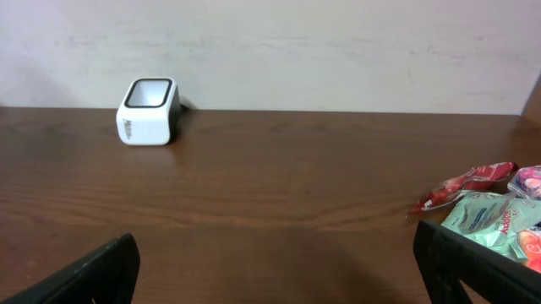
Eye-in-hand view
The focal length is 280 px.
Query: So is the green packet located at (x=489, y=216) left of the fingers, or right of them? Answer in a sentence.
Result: With respect to the fingers, the green packet located at (x=489, y=216) is located on the right.
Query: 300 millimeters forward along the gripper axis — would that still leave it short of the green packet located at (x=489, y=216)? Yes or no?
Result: No.
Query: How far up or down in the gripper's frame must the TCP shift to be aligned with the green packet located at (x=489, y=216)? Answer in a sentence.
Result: The up/down move of the end effector in its own frame that lines it up with the green packet located at (x=489, y=216) is 114 millimeters down.
